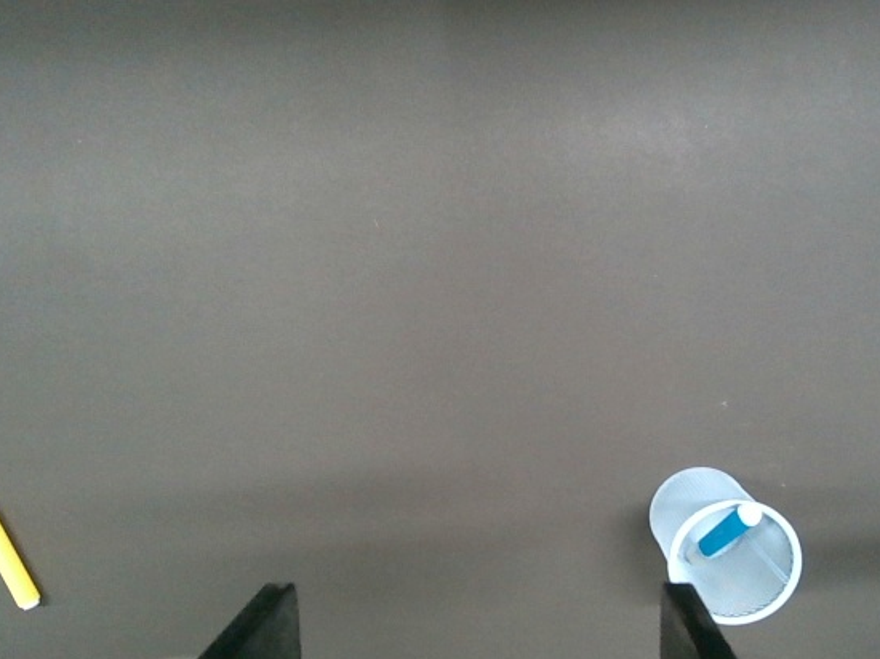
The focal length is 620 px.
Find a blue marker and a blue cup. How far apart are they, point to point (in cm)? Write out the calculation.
Blue marker: at (727, 530), depth ≈ 43.3 cm
Blue cup: at (759, 584), depth ≈ 44.9 cm
Difference in the image plane ≈ 5.3 cm
Depth difference = 44.9 − 43.3 = 1.6 cm
Total distance = √(difference in the image plane² + depth difference²) = √(5.3² + 1.6²) = 5.5 cm
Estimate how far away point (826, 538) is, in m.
0.515
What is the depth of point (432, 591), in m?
0.536
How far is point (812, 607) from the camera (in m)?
0.527
